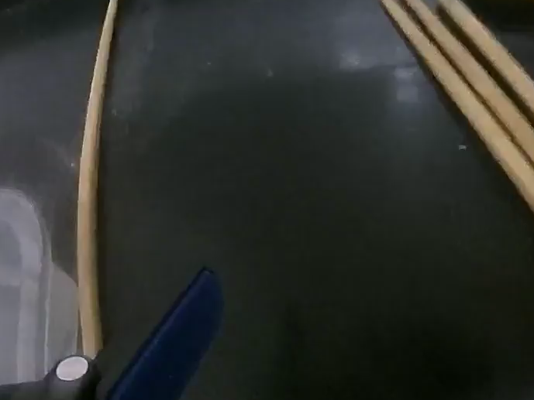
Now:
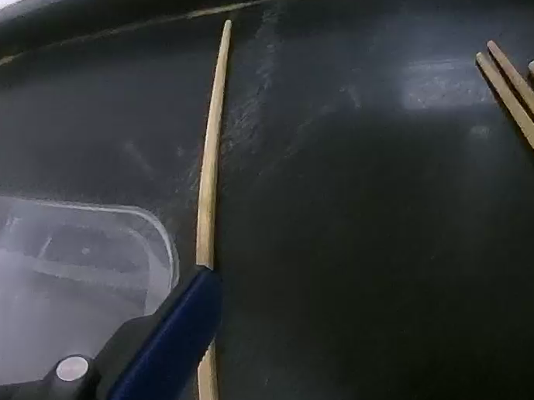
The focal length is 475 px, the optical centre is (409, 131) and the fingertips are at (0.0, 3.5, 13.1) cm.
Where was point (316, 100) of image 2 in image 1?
[206, 61]
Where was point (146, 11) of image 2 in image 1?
out of view
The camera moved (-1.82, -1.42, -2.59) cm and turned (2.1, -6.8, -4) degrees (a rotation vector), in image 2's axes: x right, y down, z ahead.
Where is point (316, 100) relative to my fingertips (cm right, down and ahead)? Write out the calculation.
Same point in image 1: (206, 61)
Lens distortion: too large to triangulate
Depth ≈ 21.8 cm
Right of the camera = (x − centre x) × depth ÷ focal length = (316 − 409) × 21.8 ÷ 475 = -4.3 cm
Down from the camera = (y − centre y) × depth ÷ focal length = (100 − 131) × 21.8 ÷ 475 = -1.4 cm
From the fingertips = (right, down, depth) − fingertips = (-4.3, -1.4, 21.8) − (0.0, 3.5, 13.1) = (-4.3, -4.9, 8.7) cm
Between the fingers? no
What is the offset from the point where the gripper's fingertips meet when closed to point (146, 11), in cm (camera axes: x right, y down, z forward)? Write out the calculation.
Same point in image 1: out of view, so can't triangulate
Depth ≈ 24.3 cm
Right of the camera ≈ -15.5 cm
Down from the camera ≈ -7.1 cm
From the fingertips = (right, down, depth) − fingertips = (-15.5, -7.1, 24.3) − (0.0, 3.5, 13.1) = (-15.5, -10.6, 11.2) cm
Between the fingers? no
